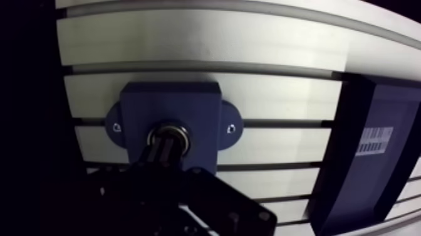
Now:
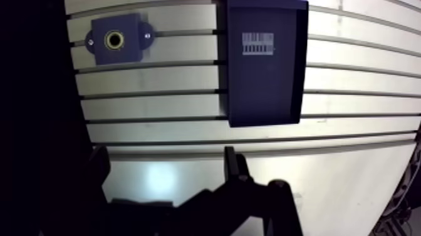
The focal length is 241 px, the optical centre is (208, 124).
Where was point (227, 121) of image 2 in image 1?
[308, 224]
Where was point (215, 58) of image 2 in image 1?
[321, 158]
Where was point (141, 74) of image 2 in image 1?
hidden
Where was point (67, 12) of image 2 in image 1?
[64, 62]
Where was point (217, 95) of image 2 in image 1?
[307, 200]
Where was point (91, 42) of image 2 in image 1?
[117, 129]
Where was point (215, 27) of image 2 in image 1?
[332, 118]
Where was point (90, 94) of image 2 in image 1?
hidden
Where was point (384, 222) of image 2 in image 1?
out of view
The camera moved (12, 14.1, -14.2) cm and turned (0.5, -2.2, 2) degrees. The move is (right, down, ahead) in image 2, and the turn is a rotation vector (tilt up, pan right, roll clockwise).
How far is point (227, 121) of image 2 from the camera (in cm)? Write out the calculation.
Match in image 1: (308, 224)
Lens distortion: too large to triangulate
Depth by eye ~ 43.0 cm
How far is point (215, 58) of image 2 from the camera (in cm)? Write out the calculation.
Match in image 1: (321, 158)
Lens distortion: too large to triangulate
Depth by eye ~ 37.5 cm
